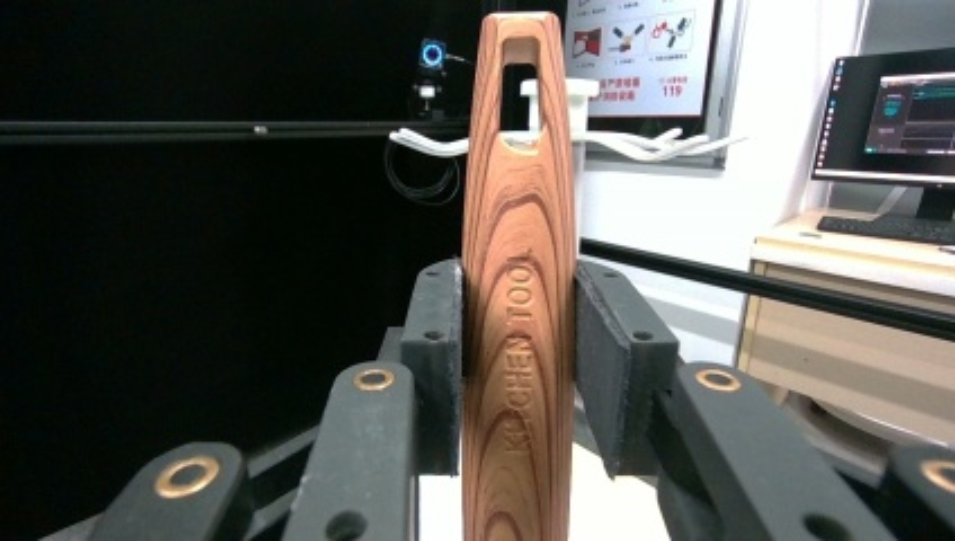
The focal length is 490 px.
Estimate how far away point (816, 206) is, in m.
1.686
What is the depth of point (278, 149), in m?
1.219
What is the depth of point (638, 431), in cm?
7.7
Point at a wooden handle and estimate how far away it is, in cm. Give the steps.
Location: (519, 249)
Opposite edges: (465, 277), (573, 277)
Size in the image = 573 - 465 = 108 px
Actual size ≈ 2.2 cm
Distance = focal length · actual size / size in the image = 490 · 2.2 / 108 = 10.0 cm
